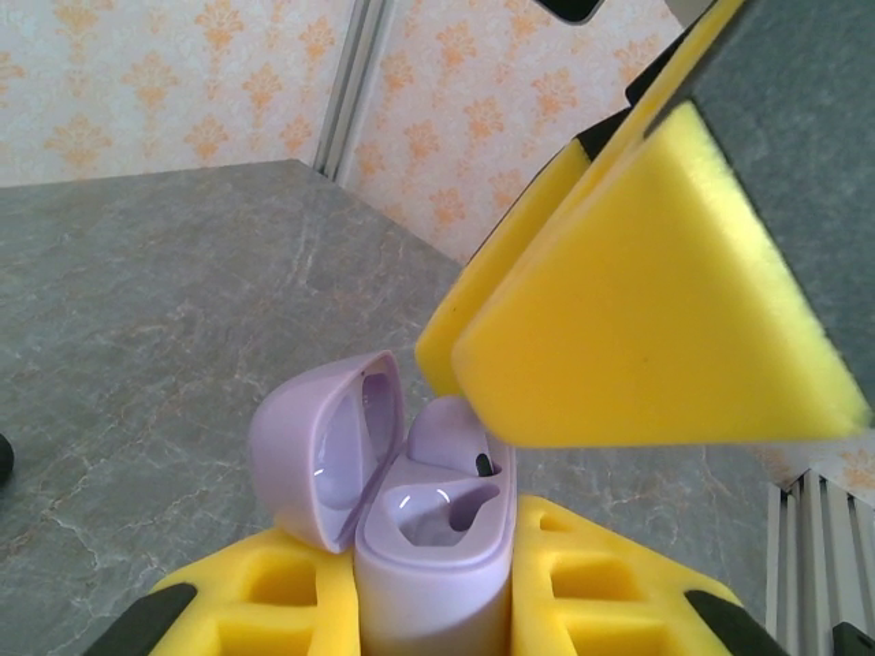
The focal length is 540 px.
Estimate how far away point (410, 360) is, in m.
0.487
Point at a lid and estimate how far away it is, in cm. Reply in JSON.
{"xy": [317, 443], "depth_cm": 6.6}
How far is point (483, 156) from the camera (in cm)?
68.5
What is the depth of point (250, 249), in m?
0.538
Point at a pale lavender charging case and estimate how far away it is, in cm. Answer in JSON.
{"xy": [429, 522], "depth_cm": 7.6}
